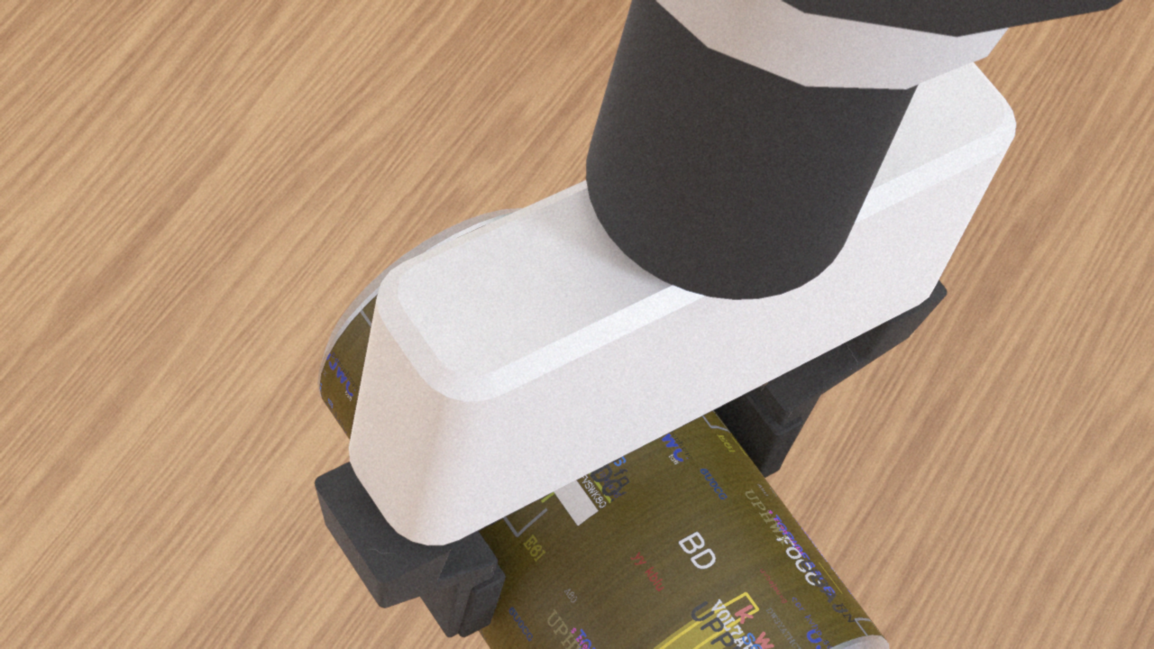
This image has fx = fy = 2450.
At what distance from the camera does pixel [204, 317] appear? Answer in cm.
Answer: ~161.5 cm
Where along the depth axis is pixel [363, 487], counting from the camera? Answer in cm.
Answer: ~44.0 cm
Compare pixel [601, 112] with pixel [332, 187]: which one is closer to the camera?
Answer: pixel [601, 112]
Identify the one closer to the camera: pixel [797, 454] or pixel [457, 607].
Answer: pixel [457, 607]
Camera-to-pixel [788, 429] range? Answer in cm.
Answer: ~50.0 cm
